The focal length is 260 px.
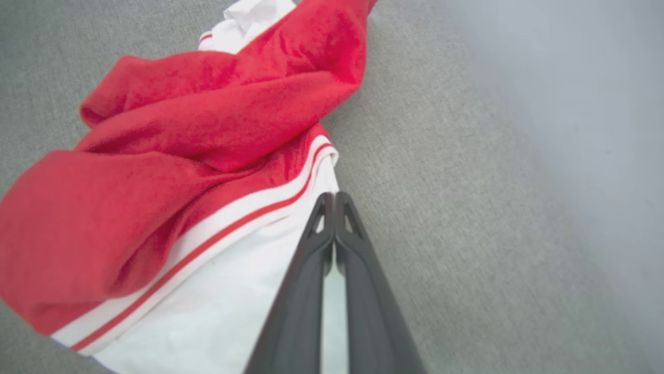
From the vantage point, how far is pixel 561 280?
0.199m

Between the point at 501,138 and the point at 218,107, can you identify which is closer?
the point at 218,107

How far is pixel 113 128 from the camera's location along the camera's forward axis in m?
0.109

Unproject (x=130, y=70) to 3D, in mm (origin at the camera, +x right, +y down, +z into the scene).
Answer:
(-95, -54, 116)

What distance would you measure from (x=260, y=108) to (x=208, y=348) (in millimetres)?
116

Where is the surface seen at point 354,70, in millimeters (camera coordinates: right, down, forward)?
(13, -63, 139)

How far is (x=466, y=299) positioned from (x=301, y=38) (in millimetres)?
195

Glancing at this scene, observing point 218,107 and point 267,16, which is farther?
point 267,16

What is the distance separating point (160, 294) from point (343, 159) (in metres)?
0.129

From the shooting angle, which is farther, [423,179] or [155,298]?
[423,179]

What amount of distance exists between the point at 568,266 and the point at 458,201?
0.120 m

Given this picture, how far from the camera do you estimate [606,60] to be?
0.825 feet

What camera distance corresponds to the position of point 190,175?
0.119 m

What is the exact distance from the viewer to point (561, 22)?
272 mm

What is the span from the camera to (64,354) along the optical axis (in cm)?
13.4

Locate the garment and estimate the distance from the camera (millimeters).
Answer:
(171, 171), 113 millimeters

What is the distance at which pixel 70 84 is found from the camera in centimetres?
15.9

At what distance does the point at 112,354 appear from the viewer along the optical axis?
111 millimetres
